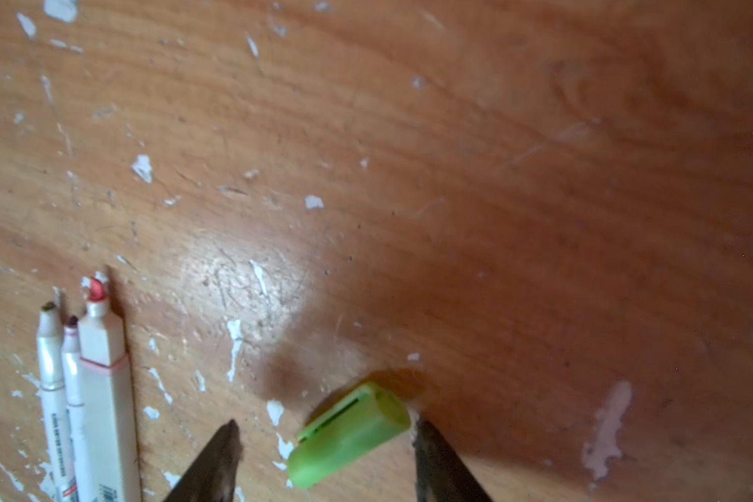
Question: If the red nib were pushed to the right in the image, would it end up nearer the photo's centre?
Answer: yes

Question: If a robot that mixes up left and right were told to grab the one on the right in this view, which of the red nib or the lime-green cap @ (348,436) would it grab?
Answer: the red nib

